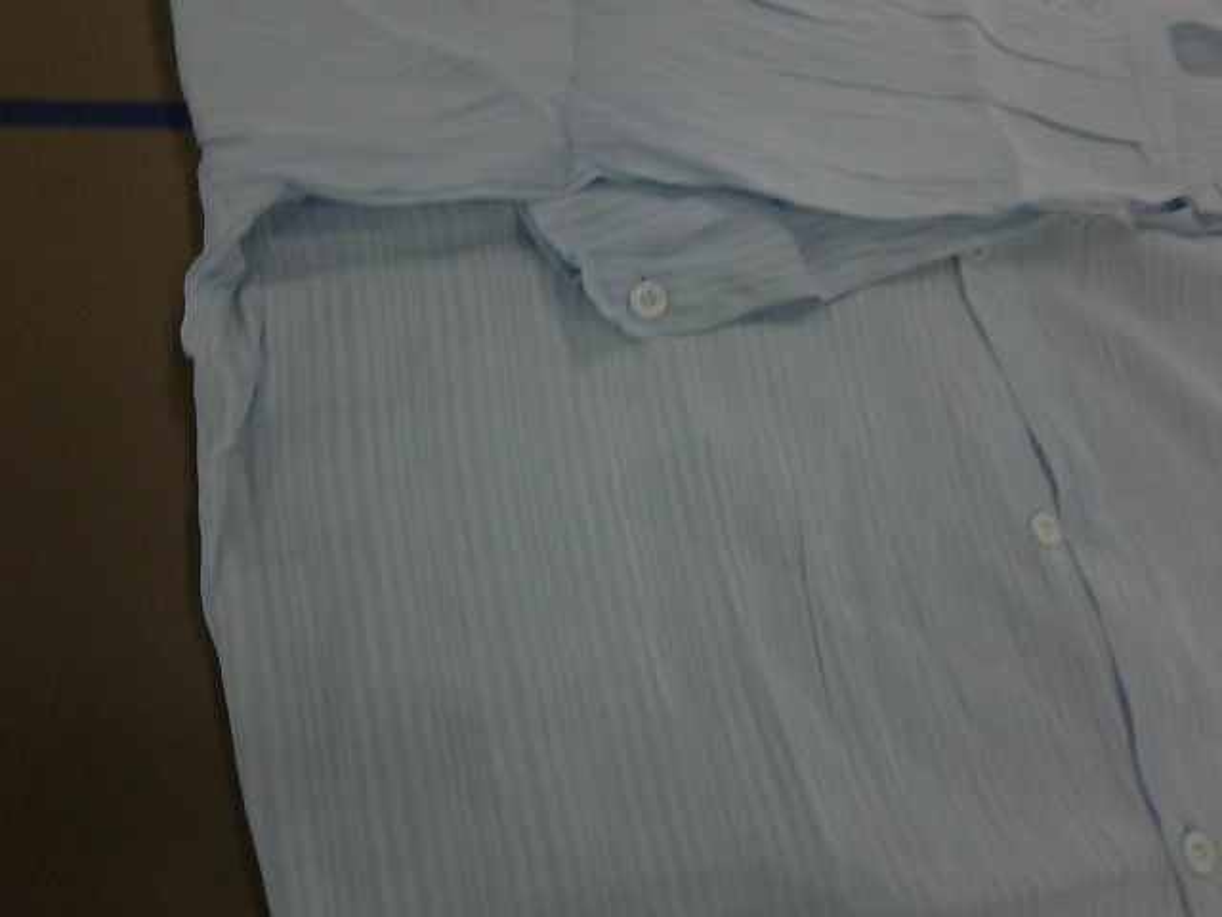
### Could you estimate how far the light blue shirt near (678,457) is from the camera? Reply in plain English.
Approximately 27.8 cm.

